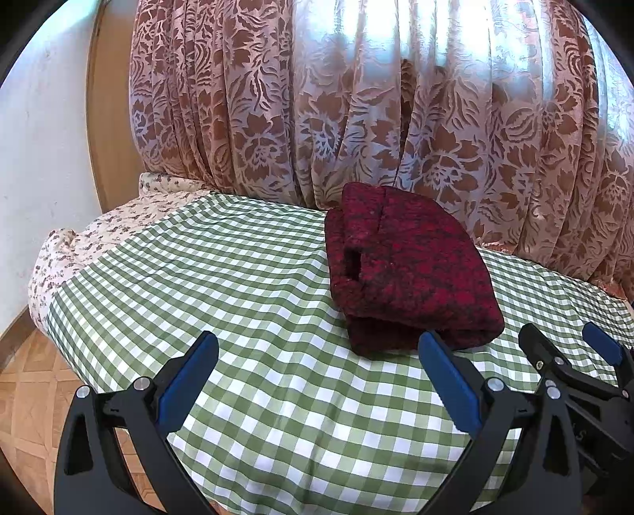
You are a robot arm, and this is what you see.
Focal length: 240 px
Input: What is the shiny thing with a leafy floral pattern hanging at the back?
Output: A curtain
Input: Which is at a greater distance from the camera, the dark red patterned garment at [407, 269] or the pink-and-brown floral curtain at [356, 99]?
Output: The pink-and-brown floral curtain.
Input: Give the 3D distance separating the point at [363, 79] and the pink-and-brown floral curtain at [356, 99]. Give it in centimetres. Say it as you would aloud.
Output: Five centimetres.
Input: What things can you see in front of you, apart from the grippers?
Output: Folded cloth item, checked sheet, curtains, wall, floor
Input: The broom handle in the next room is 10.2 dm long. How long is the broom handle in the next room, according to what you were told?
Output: The broom handle in the next room is 10.2 dm long.
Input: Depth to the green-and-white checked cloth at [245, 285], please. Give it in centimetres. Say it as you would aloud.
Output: Thirty-five centimetres.
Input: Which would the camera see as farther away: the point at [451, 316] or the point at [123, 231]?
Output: The point at [123, 231].
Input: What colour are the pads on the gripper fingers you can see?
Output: Dark blue
